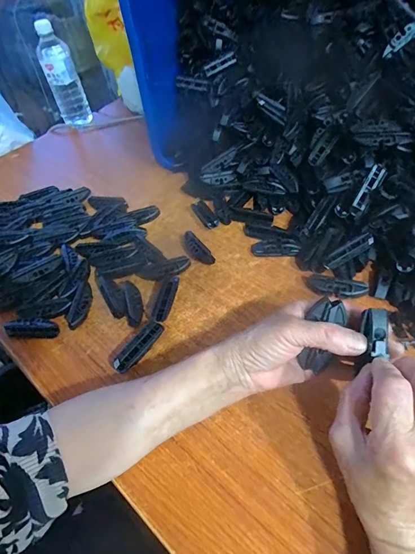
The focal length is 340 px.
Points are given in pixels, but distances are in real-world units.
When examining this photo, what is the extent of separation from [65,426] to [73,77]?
2.564 feet

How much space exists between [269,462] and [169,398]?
112 mm

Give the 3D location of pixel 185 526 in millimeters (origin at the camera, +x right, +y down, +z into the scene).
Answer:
(-19, 213, 294)

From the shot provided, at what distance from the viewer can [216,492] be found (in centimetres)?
30.9

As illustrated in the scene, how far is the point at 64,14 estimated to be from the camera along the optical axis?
4.079 feet

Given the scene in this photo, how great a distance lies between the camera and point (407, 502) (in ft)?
0.72

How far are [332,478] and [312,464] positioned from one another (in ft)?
0.06

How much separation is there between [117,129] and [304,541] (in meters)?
0.87

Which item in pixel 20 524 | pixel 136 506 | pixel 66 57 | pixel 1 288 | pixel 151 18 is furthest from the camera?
pixel 66 57

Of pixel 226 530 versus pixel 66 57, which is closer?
pixel 226 530

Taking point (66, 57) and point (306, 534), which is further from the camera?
point (66, 57)

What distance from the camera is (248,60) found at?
0.64 meters

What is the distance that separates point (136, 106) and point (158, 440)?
79.2cm

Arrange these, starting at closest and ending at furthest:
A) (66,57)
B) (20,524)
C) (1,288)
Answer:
(20,524)
(1,288)
(66,57)

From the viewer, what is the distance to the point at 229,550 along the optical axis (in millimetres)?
282

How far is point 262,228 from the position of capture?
0.53 metres

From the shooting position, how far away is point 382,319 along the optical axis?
28.8 cm

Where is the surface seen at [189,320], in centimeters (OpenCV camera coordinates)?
(-2.3, 5.5, 43.7)

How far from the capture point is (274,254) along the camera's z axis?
490mm

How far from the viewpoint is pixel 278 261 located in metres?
0.49

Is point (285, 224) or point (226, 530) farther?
point (285, 224)

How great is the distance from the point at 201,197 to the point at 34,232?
27.8cm

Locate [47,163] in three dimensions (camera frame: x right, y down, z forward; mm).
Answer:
(-371, -261, 792)
